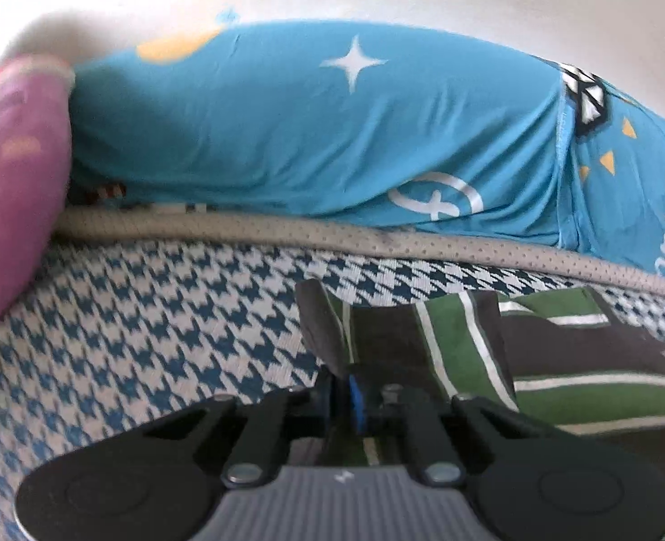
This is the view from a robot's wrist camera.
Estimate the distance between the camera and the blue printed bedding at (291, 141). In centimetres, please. About 25.8 cm.
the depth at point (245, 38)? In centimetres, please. About 23.4 cm.
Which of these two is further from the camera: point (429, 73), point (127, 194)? Point (127, 194).
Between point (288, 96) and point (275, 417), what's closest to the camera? Point (275, 417).
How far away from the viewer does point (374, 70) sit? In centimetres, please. About 22.6 cm.
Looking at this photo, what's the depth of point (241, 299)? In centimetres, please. About 21.6 cm.
